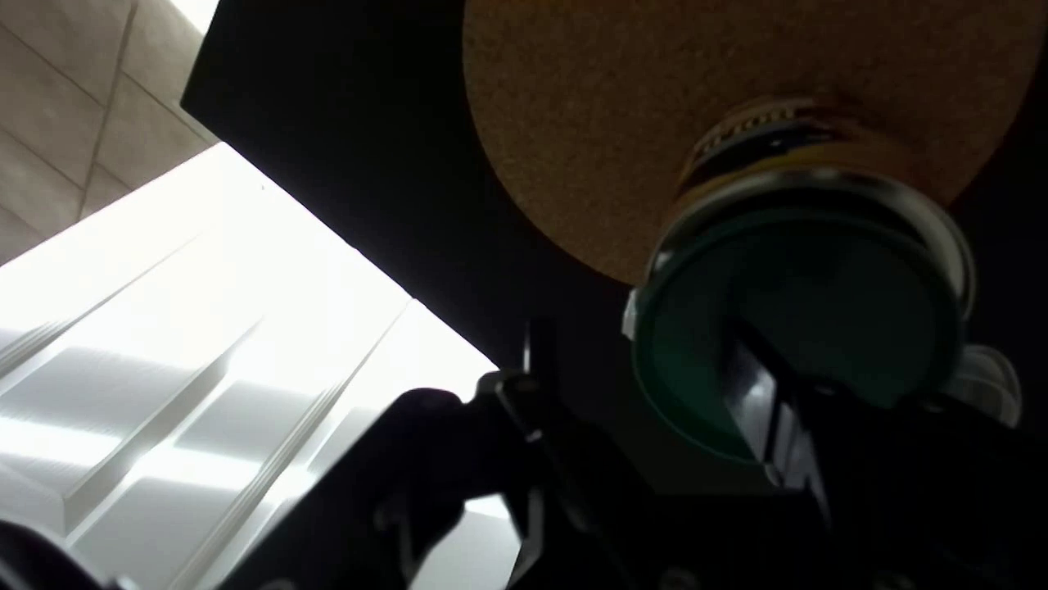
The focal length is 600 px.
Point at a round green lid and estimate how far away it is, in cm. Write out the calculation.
Pixel: (824, 277)
Edges: (638, 379), (934, 264)
Apparent size = √((934 - 638)² + (379 - 264)²) = 318 px
Actual size ≈ 7.5 cm
Distance from the camera = focal length × actual size / apparent size = 600 × 7.5 / 318 = 14.2 cm
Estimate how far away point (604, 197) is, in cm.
23.5
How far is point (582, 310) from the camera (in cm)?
29.0
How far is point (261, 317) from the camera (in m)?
0.873
